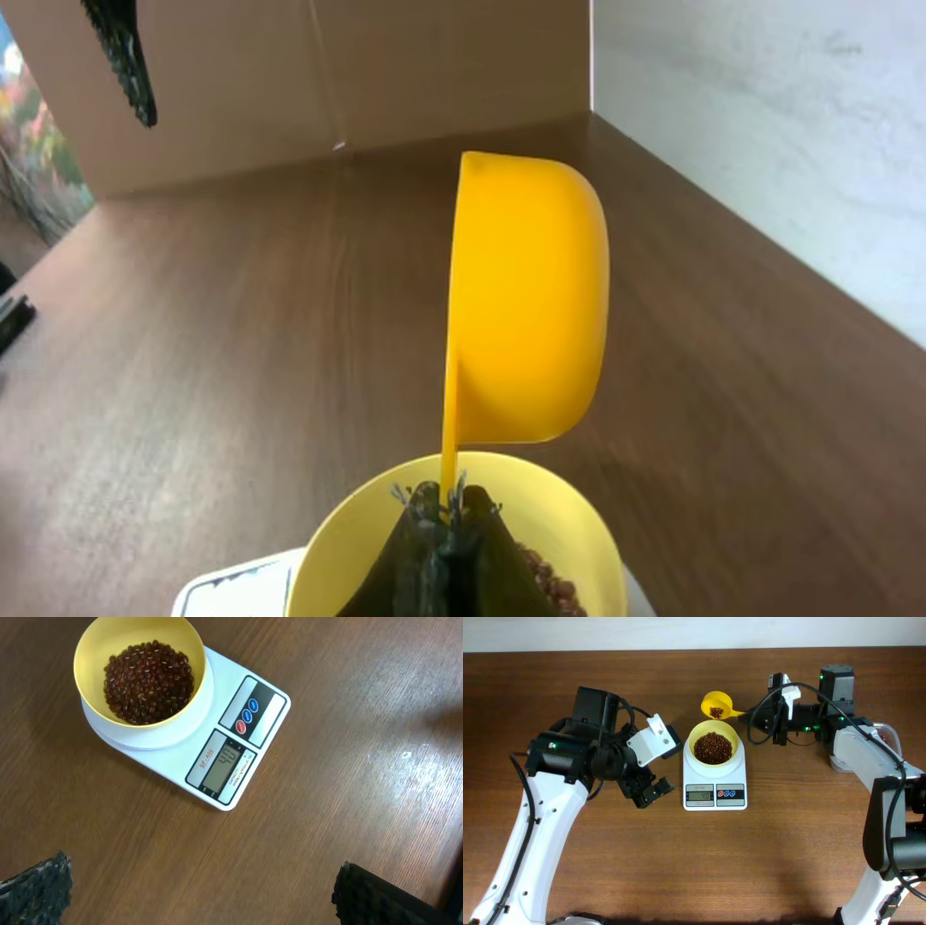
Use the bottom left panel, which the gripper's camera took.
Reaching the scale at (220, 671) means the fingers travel 1.5 centimeters to the right, 3.7 centimeters up and 27.1 centimeters forward.
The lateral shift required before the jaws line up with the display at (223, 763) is 1.7 centimeters to the right.
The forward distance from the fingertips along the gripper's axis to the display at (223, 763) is 21.6 centimeters.
